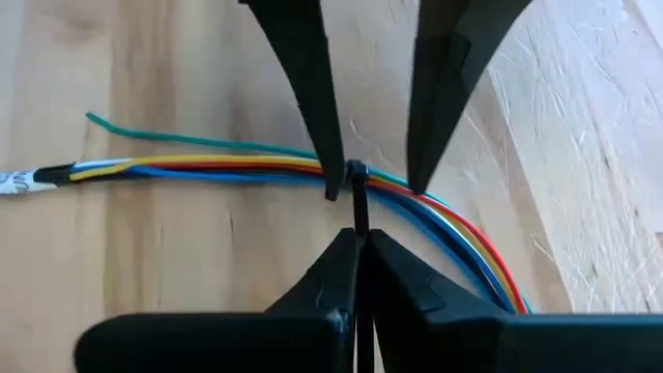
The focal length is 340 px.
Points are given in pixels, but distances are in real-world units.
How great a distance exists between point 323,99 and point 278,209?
5.8 centimetres

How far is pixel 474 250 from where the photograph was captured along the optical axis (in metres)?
0.131

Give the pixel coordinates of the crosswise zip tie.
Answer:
(357, 197)

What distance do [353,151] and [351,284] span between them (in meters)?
0.085

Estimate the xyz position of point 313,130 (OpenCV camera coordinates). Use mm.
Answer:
(-6, -17, 99)

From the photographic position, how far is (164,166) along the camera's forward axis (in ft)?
0.453

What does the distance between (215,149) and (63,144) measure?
67 millimetres

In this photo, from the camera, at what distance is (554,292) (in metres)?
0.128

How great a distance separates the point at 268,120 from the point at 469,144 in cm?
8.9

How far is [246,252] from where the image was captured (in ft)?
0.432

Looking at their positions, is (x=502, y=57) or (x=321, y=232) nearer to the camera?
(x=321, y=232)

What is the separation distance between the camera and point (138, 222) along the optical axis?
0.135 m

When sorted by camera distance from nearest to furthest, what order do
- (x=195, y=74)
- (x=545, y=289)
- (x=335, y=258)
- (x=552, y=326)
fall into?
1. (x=552, y=326)
2. (x=335, y=258)
3. (x=545, y=289)
4. (x=195, y=74)

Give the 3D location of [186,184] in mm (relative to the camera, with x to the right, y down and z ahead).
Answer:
(-61, -1, 140)

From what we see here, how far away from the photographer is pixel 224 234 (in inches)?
5.26

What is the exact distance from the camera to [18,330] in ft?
0.402

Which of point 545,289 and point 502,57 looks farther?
point 502,57

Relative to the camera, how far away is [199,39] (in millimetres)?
162
